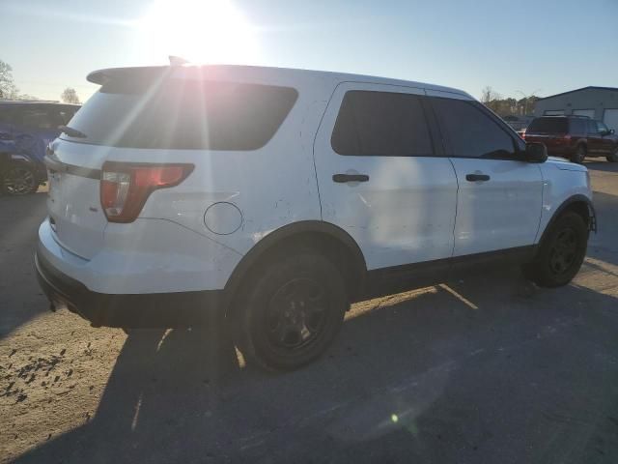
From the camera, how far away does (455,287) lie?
15.2 feet

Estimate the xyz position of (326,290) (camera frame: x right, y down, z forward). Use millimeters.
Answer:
(117, 382, 2955)

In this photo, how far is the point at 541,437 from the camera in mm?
2404

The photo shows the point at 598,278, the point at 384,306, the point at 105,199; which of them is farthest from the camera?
the point at 598,278

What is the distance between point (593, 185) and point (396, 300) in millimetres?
11305

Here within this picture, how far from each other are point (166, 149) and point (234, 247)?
62cm

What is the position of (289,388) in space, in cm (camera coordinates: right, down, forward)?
(-12, 97, 281)

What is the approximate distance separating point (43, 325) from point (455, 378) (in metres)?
3.06

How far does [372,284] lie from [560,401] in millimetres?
1328

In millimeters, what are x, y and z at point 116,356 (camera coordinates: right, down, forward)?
(-1326, 854, 3111)

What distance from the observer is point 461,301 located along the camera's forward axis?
429 cm

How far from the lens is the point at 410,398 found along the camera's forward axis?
2.71 metres

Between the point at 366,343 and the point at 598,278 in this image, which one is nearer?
the point at 366,343

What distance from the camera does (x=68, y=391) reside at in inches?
106

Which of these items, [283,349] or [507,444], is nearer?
[507,444]

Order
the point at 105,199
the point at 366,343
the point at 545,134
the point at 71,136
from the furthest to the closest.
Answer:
the point at 545,134 > the point at 366,343 > the point at 71,136 > the point at 105,199

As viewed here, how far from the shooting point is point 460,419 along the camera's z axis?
2537 mm

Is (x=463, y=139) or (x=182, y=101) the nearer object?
(x=182, y=101)

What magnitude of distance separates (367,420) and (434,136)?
207 cm

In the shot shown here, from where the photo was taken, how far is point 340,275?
9.84 feet

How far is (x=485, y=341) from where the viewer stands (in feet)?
11.4

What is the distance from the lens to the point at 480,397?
108 inches

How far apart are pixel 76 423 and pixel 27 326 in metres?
1.44
